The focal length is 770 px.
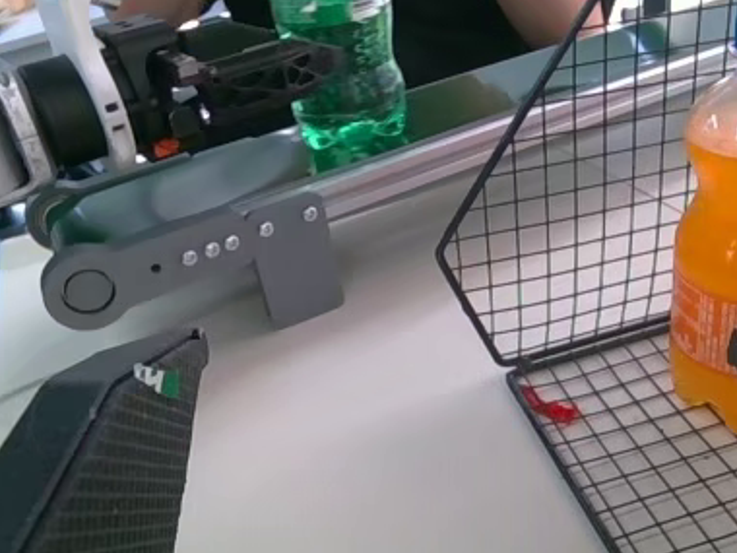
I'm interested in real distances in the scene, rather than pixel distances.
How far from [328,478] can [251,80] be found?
18.6 cm

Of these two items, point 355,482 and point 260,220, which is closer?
point 355,482

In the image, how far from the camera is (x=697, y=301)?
0.267m

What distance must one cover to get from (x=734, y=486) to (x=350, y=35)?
10.69 inches

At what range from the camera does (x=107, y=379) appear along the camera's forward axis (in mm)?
77

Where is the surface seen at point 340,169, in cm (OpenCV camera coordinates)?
(-1.4, -5.6, 40.6)

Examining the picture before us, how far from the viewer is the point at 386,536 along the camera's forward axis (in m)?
0.276

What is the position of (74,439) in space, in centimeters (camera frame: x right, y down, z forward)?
(-2.6, 1.4, 6.8)

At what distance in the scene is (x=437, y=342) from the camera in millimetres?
373

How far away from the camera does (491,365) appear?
0.350 meters

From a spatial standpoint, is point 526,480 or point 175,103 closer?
point 526,480

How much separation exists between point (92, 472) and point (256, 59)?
316mm

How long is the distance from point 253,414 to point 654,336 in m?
0.187

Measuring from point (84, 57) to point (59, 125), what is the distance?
0.031 m

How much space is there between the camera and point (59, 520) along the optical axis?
0.062 metres

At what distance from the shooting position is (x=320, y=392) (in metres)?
0.356

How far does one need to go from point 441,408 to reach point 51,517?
277 millimetres

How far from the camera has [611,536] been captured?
0.824ft

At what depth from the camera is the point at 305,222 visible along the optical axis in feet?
1.288

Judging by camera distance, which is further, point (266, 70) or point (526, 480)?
point (266, 70)

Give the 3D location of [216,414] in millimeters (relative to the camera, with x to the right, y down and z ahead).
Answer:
(-70, 64, 358)
